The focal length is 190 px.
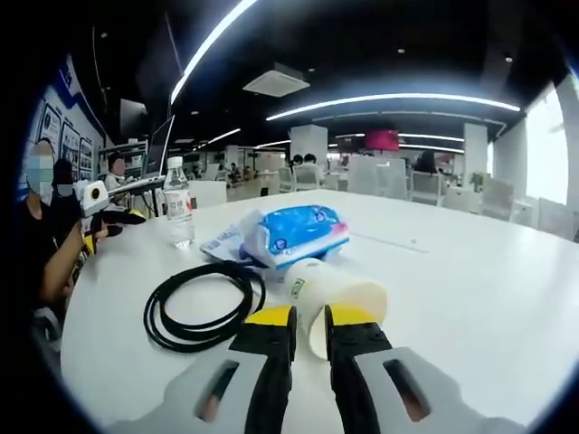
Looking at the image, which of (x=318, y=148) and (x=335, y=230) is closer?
(x=335, y=230)

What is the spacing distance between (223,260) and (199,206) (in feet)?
6.396

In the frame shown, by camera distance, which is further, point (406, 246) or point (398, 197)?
point (398, 197)

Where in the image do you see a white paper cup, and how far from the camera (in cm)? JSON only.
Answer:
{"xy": [339, 291], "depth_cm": 12.1}

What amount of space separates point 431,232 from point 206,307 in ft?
1.662

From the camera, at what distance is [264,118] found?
4.832 metres

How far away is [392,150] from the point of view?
295.3 cm

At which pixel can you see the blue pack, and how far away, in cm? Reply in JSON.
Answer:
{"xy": [294, 231], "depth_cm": 24.8}

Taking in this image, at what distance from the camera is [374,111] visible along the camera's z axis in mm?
4323

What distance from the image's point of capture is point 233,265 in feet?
0.786

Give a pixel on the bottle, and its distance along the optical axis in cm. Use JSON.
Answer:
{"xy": [177, 212], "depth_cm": 30.3}

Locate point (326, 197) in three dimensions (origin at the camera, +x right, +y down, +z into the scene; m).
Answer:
(0.084, -0.106, 0.914)

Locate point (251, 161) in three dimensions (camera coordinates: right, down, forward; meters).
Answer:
(-1.627, -1.682, 5.197)

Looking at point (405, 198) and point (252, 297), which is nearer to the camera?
point (252, 297)

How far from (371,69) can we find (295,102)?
2.161 m

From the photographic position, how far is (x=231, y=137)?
4954 mm

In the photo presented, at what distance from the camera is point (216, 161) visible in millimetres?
5048

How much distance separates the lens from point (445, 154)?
4280 millimetres

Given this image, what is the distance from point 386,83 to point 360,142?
1.355 metres

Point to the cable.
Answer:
(201, 307)

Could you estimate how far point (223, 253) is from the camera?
28.5cm
